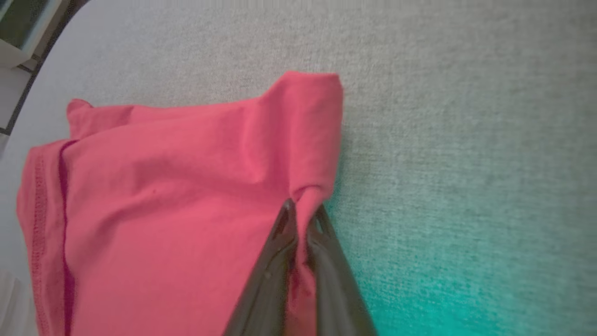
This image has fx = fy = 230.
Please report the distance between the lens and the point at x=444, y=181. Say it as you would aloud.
eighty-five millimetres
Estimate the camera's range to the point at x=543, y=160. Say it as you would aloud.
seventy-five millimetres
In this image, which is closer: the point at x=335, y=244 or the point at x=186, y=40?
the point at x=335, y=244
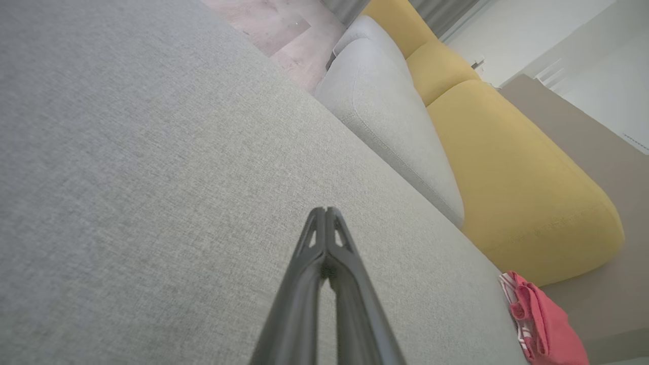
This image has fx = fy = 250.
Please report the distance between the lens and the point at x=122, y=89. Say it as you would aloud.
one hundred sixty-six millimetres
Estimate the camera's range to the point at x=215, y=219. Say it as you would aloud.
one hundred sixty-two millimetres
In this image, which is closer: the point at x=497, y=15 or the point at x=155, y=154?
the point at x=155, y=154
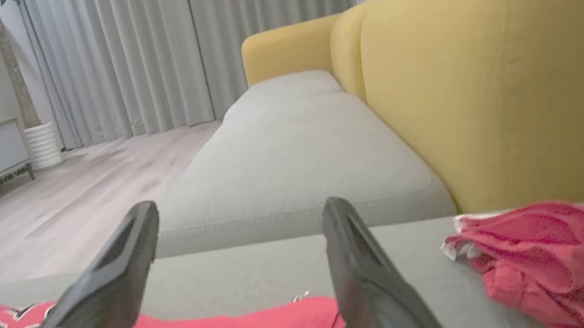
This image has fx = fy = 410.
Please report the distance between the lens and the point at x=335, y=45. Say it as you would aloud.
two thousand three hundred thirty-two millimetres
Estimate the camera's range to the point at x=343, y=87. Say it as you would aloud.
two thousand one hundred thirty millimetres
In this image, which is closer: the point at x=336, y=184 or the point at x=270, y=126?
the point at x=336, y=184
